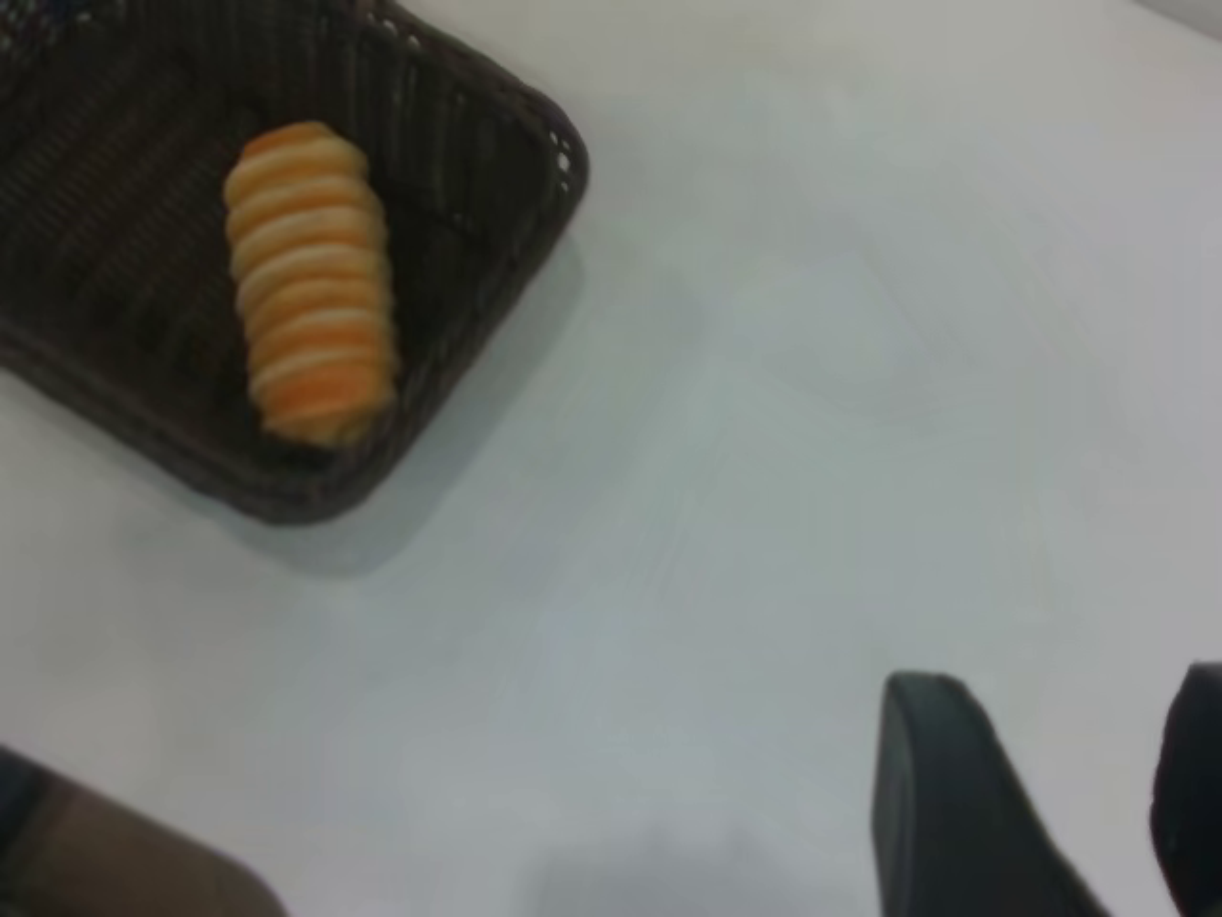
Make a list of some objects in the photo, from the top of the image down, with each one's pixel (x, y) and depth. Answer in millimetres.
- brown wicker basket: [123, 123], 545 mm
- orange bread roll: [310, 266], 461 mm

